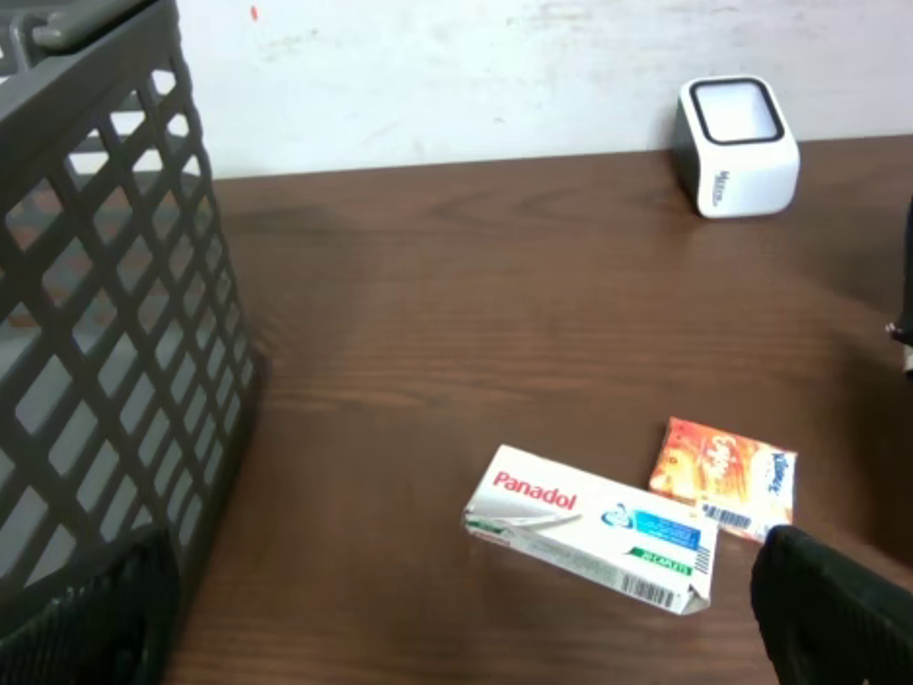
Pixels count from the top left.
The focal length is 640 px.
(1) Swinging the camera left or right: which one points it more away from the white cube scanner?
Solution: left
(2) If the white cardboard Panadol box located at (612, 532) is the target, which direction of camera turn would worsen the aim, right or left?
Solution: left
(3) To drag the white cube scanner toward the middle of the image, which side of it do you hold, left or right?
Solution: left
